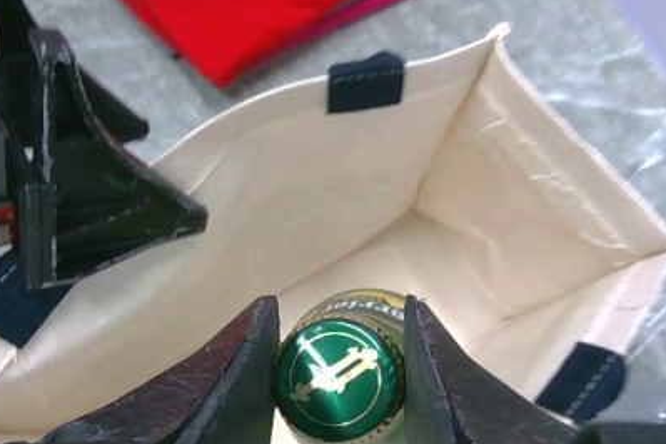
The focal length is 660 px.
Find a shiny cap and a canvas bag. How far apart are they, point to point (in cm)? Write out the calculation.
Shiny cap: at (338, 368), depth ≈ 10.1 cm
Canvas bag: at (459, 197), depth ≈ 47.7 cm
Offset across the image ≈ 8.7 cm
Depth offset = 47.7 − 10.1 = 37.6 cm
Distance = √(offset across the image² + depth offset²) = √(8.7² + 37.6²) = 38.6 cm
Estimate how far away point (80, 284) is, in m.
0.296
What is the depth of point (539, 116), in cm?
31.8
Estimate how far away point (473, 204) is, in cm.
46.5
